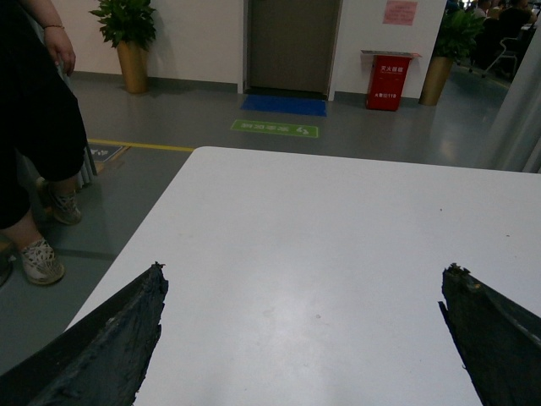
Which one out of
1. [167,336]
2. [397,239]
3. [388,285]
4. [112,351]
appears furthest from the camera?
[397,239]

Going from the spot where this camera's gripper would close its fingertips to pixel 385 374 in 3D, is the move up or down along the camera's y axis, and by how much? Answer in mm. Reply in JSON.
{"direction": "down", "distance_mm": 126}

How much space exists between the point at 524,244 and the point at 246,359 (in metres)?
0.446

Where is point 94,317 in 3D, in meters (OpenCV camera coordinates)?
(-0.039, 0.024, 0.075)

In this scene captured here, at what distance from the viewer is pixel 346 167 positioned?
686 millimetres

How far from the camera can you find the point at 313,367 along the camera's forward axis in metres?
0.301

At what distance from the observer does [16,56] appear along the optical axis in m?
0.982

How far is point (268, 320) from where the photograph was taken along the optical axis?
345mm

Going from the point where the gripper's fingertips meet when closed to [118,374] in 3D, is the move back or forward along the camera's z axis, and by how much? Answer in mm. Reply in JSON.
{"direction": "back", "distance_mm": 27}

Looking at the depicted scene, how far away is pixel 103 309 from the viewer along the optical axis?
0.077 m

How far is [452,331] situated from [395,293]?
313 millimetres

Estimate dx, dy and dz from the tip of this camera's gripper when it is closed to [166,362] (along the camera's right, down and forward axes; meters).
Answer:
(-0.101, 0.116, 0.197)

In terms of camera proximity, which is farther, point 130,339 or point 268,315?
point 268,315

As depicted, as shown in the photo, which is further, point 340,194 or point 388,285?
point 340,194

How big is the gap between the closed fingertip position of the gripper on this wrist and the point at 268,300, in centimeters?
28.0

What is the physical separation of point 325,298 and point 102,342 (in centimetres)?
33.0

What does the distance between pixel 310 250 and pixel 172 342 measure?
0.211m

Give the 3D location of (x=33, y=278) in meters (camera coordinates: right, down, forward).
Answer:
(-0.816, 0.243, 1.151)

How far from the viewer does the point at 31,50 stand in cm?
100.4

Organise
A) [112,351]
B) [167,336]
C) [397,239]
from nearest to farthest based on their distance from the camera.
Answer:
1. [112,351]
2. [167,336]
3. [397,239]

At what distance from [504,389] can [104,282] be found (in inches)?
15.41

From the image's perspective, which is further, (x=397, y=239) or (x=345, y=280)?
(x=397, y=239)

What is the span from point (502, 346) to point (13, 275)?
1.497 meters

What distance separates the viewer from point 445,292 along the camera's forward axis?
9.8 cm

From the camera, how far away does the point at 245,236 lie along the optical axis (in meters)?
0.475

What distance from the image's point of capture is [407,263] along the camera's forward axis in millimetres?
438

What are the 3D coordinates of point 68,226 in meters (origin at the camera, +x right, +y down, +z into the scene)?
(-0.869, 0.078, 1.438)
